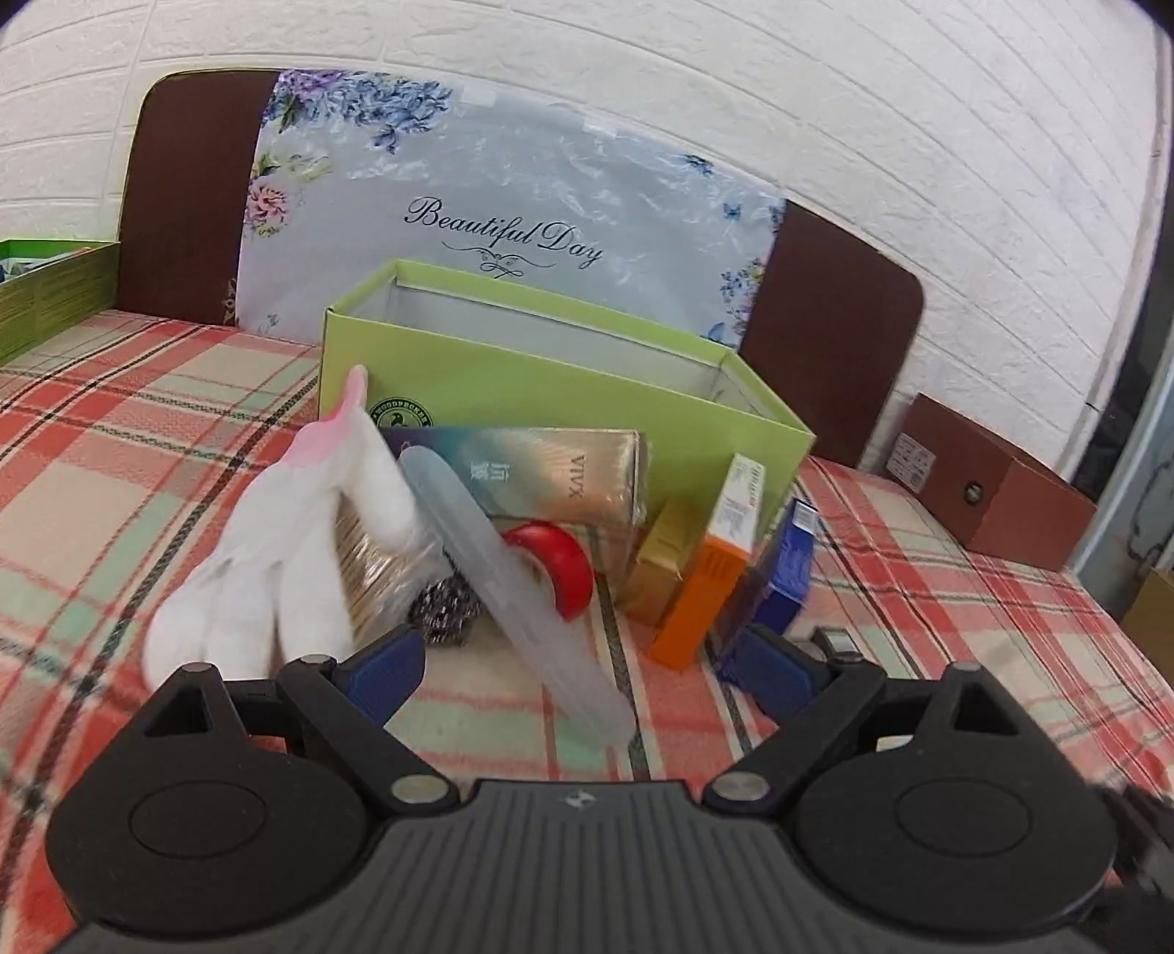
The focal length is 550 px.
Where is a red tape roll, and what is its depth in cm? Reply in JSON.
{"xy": [560, 561], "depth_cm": 21.3}
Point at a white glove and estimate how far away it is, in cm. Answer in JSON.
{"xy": [271, 557], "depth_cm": 16.9}
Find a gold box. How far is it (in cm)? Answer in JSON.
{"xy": [543, 470], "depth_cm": 22.0}
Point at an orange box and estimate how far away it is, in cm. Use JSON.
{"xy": [708, 579], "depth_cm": 20.9}
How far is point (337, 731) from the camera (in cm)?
7.1
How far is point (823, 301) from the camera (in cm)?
48.7
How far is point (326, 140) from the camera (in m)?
0.356
